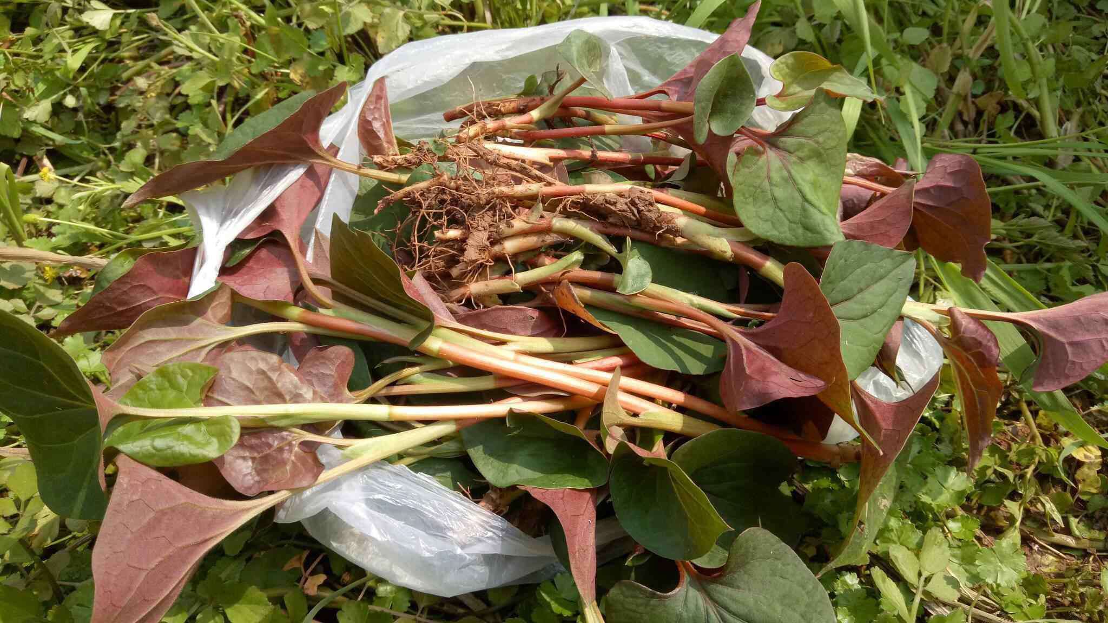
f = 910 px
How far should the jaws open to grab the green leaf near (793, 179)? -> The green leaf near (793, 179): about 0.057 metres.
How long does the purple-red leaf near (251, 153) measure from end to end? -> 0.096 metres, roughly.
